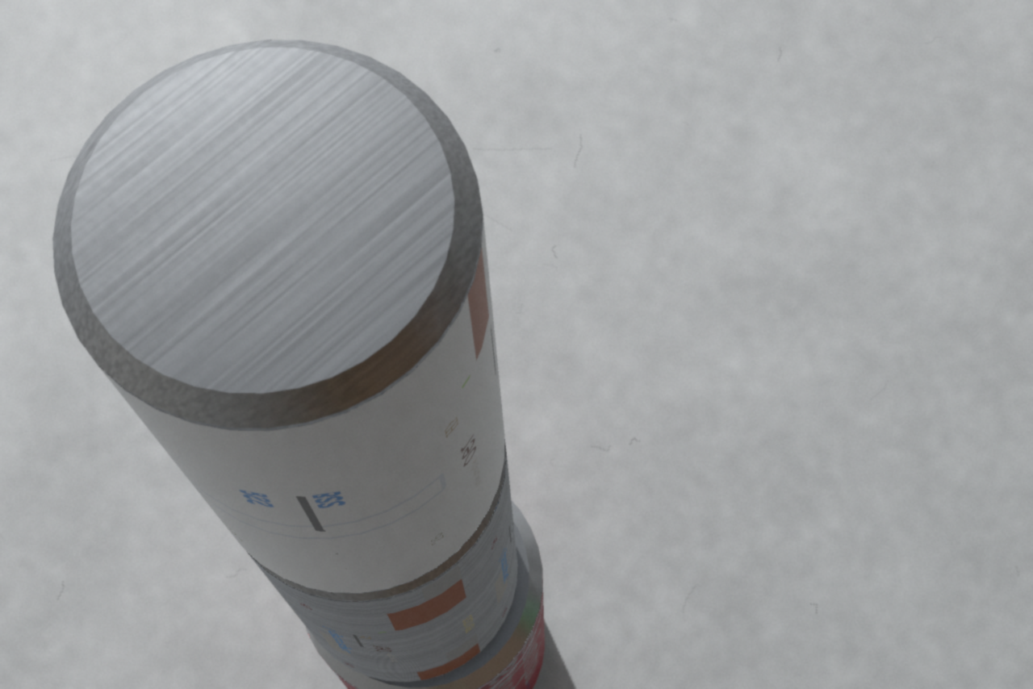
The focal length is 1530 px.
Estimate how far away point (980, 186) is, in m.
0.62
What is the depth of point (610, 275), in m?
0.61
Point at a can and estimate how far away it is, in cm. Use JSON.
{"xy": [295, 304], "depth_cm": 22.5}
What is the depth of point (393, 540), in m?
0.29
